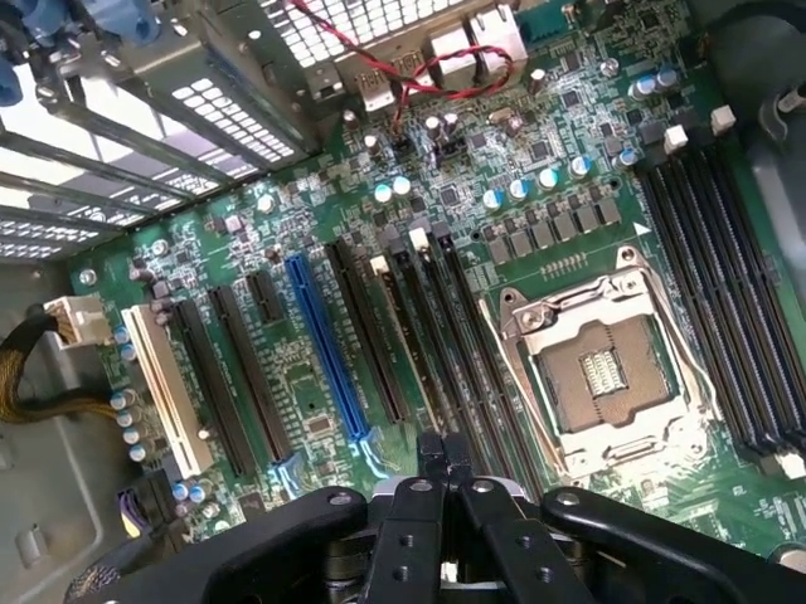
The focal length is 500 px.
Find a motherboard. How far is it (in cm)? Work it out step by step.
Pixel: (538, 269)
Endpoints: (143, 465), (774, 236)
Size in the image = √((774 - 143)² + (465 - 236)²) = 671 px
True size ≈ 31.8 cm
Depth = focal length · true size / size in the image = 500 · 31.8 / 671 = 23.7 cm
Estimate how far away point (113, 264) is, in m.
0.246
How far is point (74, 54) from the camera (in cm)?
12.8
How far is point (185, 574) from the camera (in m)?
0.076
